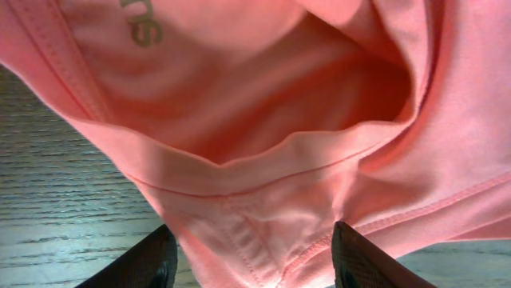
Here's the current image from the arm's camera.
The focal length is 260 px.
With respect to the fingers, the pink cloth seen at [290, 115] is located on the right.
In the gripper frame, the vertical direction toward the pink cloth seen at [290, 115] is up.
